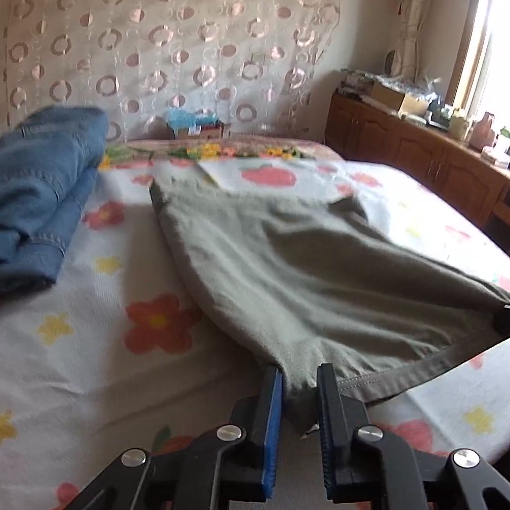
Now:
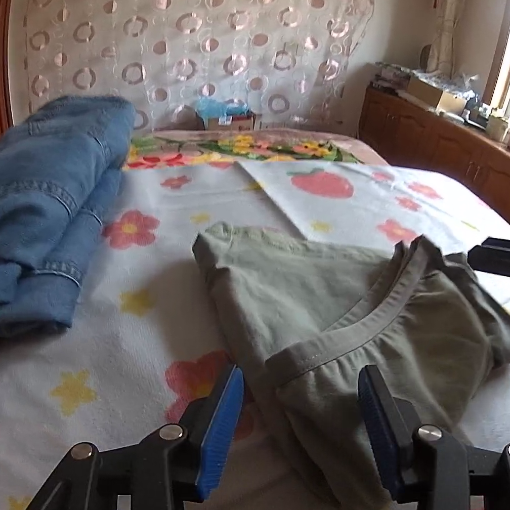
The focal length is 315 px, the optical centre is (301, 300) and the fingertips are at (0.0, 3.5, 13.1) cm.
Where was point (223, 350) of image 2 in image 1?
[172, 293]
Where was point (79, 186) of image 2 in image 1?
[65, 177]
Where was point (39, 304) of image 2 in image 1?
[32, 264]
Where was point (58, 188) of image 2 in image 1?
[50, 176]
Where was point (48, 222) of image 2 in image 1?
[41, 202]
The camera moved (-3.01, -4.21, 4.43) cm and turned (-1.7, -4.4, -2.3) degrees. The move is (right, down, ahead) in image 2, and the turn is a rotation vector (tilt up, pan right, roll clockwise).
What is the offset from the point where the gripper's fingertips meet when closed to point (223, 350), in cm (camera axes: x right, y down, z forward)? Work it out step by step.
In image 1: (172, 293)
Lens distortion: small
With the camera's turn undone = (172, 293) rotated by (1.7, 4.4, 2.3) degrees = (200, 279)
Disparity in y = 279 - 350 = -71 px
Pixels from centre = 279 - 300 = -21 px
Depth = (focal length * move down - pixels from centre * move ahead) / disparity = (315 * (-4.21) - (-21) * 4.43) / (-71) = (-1326.15 - (-93.03)) / (-71) = -1233.12 / (-71) = 17.4 cm
Right of the camera ≈ -4.5 cm
Down from the camera ≈ 2.9 cm
From the fingertips = (right, down, depth) - fingertips = (-4.5, 2.9, 17.4) - (0.0, 3.5, 13.1) = (-4.5, -0.6, 4.3) cm
Between the fingers? no
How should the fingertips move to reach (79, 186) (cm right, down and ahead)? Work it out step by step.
In image 1: (65, 177)
Lens distortion: too large to triangulate
Estimated depth ≈ 17.0 cm
Right of the camera ≈ -15.7 cm
Down from the camera ≈ -8.0 cm
From the fingertips = (right, down, depth) - fingertips = (-15.7, -8.0, 17.0) - (0.0, 3.5, 13.1) = (-15.7, -11.5, 3.9) cm
Between the fingers? no
